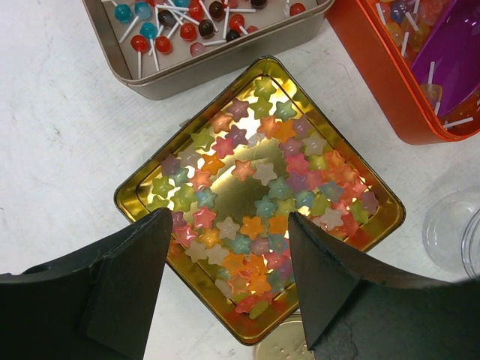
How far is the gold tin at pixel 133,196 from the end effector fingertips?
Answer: 145 mm.
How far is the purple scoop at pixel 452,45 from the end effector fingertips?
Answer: 256 mm.
